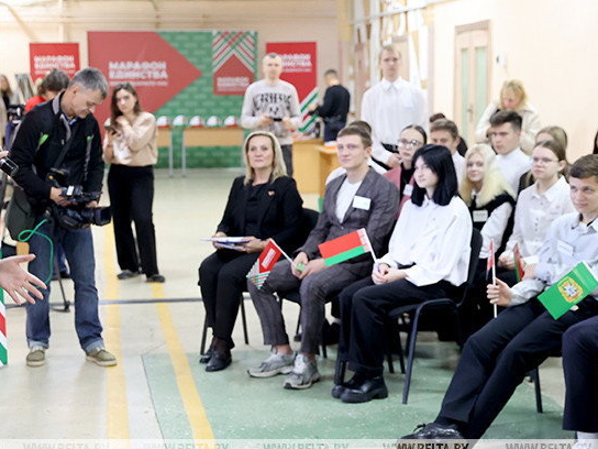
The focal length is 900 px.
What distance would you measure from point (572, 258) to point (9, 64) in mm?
14295

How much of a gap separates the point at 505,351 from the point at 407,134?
2426 mm

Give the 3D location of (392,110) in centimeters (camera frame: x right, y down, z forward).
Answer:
(81, -99, 788)

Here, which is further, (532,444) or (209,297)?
(209,297)

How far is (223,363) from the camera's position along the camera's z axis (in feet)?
16.5

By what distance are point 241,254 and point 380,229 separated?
0.82m

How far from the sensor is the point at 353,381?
4.53m

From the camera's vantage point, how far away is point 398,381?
191 inches

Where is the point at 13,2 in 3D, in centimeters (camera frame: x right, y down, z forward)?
(-524, -407, 1626)

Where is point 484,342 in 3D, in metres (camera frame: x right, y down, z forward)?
(0.79, 0.50, 3.92)

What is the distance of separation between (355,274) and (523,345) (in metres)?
1.26

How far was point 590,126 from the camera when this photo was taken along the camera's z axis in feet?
23.7

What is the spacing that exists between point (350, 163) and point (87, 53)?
1260cm

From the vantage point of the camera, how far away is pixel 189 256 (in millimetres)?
8358

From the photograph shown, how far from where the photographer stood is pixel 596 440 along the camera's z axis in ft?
11.8

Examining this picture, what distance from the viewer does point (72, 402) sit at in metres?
4.45

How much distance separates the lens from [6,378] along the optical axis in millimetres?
4818

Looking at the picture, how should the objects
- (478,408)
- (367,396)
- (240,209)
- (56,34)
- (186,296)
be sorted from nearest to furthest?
(478,408)
(367,396)
(240,209)
(186,296)
(56,34)

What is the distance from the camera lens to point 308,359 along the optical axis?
474 cm

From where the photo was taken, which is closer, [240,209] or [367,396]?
[367,396]

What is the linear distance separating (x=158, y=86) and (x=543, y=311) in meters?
13.6

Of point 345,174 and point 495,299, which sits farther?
point 345,174

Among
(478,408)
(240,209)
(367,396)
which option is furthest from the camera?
(240,209)
